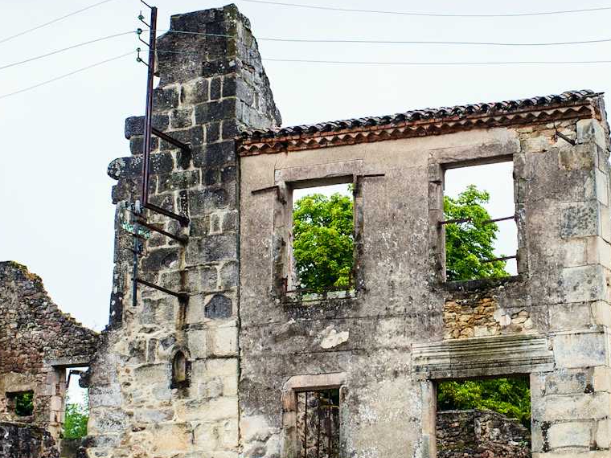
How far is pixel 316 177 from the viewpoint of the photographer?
771 inches

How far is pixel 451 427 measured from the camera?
2745 cm

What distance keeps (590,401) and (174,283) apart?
6189mm

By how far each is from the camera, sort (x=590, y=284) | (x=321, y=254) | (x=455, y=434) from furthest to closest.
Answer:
(x=321, y=254), (x=455, y=434), (x=590, y=284)

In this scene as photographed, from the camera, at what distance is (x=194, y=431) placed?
64.1ft

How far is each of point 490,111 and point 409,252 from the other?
7.14 ft

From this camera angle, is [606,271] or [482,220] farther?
[482,220]

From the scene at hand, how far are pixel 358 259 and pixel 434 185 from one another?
1.45 m

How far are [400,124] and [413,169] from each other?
0.64m

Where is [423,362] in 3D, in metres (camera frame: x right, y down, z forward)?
(1.54, 1.75, 18.37)

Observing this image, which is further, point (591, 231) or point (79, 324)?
point (79, 324)

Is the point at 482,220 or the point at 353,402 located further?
the point at 482,220

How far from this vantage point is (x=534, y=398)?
17.9 m

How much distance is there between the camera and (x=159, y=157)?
20683 millimetres

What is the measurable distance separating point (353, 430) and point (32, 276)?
1571 centimetres

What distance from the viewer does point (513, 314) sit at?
18213mm

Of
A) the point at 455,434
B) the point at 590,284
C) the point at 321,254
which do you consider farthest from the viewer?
the point at 321,254

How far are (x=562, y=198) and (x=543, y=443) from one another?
3.20m

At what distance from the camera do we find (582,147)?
18.3 meters

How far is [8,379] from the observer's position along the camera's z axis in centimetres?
3216

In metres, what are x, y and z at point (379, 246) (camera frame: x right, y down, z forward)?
(1.01, 0.23, 19.00)

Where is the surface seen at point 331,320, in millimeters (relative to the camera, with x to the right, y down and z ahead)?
(358, 1236, 19054)

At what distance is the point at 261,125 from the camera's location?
69.2ft
